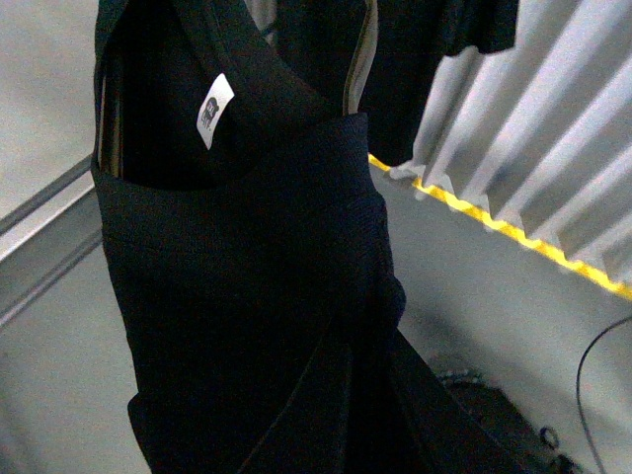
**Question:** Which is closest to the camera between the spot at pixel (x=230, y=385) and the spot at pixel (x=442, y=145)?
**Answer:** spot at pixel (x=230, y=385)

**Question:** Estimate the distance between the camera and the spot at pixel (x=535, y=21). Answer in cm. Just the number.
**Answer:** 95.2

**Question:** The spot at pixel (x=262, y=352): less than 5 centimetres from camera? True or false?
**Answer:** false

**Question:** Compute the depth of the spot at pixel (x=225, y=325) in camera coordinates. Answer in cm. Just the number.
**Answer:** 12.3

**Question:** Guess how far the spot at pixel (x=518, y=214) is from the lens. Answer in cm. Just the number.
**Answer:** 151.1

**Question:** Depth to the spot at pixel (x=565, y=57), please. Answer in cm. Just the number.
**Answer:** 97.2

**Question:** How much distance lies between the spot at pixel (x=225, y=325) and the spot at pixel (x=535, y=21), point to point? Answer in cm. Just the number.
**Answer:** 115.2

